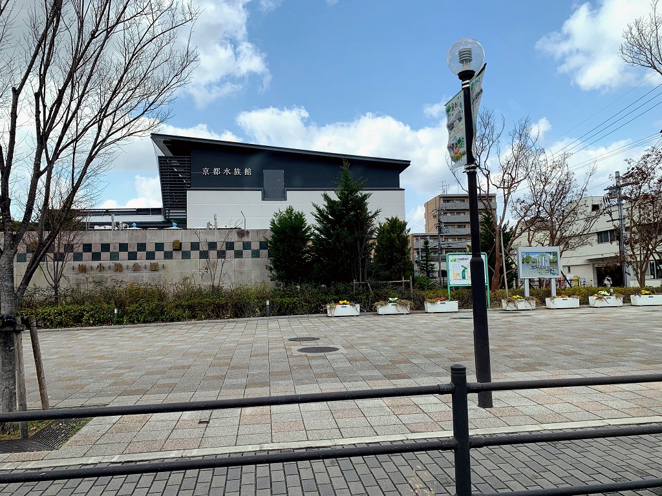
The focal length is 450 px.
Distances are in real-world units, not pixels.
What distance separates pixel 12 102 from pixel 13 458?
13.4 feet

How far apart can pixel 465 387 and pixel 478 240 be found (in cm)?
321

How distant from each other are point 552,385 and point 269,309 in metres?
15.6

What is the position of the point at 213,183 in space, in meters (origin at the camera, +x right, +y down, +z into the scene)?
(-9.76, -5.35, 37.25)

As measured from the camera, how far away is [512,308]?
2008 cm

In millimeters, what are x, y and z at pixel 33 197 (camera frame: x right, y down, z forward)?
(-3632, -619, 5465)

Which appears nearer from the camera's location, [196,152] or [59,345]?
[59,345]

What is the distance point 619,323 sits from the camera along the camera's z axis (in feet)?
46.4

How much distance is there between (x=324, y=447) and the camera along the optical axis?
4410mm

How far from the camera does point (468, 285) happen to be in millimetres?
21562

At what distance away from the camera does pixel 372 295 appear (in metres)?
19.0

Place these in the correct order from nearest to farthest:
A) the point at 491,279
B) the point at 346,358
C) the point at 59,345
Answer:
the point at 346,358 < the point at 59,345 < the point at 491,279

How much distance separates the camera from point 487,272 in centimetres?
2017

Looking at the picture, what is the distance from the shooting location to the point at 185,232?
2011cm

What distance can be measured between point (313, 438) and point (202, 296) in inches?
546

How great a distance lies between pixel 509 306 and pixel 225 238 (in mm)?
13177

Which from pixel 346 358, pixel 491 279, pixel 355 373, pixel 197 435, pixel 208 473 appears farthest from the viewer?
pixel 491 279

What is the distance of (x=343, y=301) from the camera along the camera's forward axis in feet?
59.0

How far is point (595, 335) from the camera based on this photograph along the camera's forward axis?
11477 millimetres

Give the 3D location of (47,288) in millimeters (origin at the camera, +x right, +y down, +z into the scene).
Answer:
(-11479, 1636, 18141)

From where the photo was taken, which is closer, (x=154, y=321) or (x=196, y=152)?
(x=154, y=321)

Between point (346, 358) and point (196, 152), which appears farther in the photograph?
point (196, 152)

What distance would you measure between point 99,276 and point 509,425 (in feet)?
60.7
